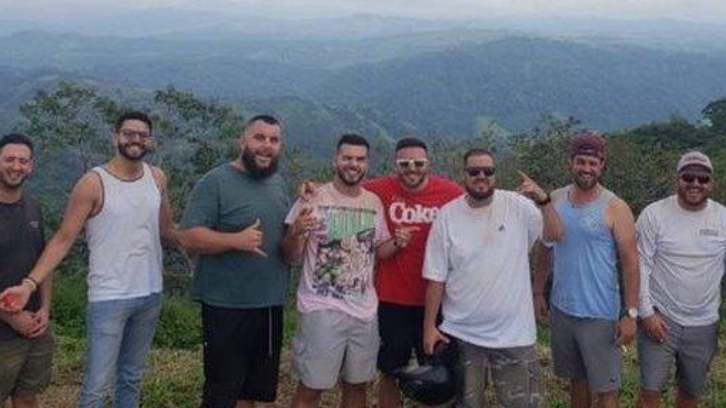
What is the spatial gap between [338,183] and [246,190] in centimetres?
52

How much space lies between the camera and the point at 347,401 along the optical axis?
4950mm

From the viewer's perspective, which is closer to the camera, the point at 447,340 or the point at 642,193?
the point at 447,340

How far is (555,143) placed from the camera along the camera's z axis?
30.9m

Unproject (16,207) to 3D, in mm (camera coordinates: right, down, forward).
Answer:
(-1848, 14, 4417)

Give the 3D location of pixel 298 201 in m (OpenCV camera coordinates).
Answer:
(-0.36, -0.01, 4.52)

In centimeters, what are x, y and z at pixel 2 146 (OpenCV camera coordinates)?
(-187, -31, 427)

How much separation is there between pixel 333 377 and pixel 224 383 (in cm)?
61

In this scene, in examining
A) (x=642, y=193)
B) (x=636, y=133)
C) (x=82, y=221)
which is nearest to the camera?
(x=82, y=221)

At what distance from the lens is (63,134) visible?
27144 millimetres

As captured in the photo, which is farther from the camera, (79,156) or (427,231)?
(79,156)

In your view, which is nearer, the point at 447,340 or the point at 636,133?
the point at 447,340

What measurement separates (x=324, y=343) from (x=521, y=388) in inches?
45.8

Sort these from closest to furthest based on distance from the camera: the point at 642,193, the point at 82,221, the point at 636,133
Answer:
the point at 82,221, the point at 642,193, the point at 636,133

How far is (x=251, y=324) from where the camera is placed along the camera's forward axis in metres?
4.56

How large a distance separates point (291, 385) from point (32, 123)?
24.1 metres

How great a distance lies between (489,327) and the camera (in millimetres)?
4503

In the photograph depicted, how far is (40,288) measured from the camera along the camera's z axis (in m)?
4.54

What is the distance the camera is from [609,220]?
442 centimetres

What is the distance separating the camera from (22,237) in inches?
173

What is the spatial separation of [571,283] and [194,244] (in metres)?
2.13

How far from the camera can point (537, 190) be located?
4406mm

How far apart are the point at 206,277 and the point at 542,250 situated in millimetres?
1993
